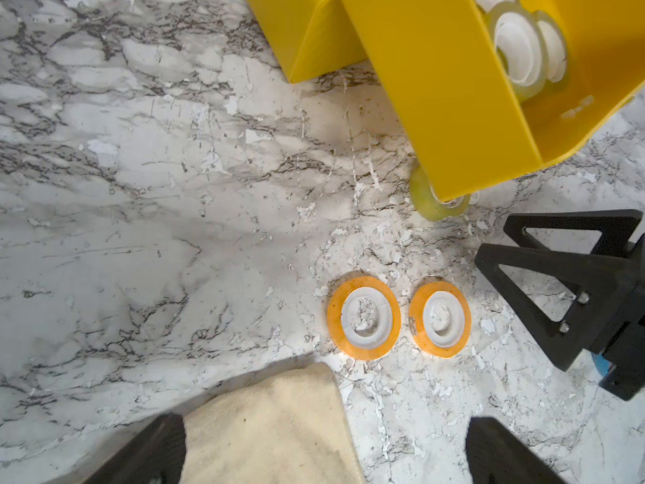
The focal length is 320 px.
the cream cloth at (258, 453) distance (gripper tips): 117 millimeters.
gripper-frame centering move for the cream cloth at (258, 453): 39 millimeters left and 95 millimeters down.
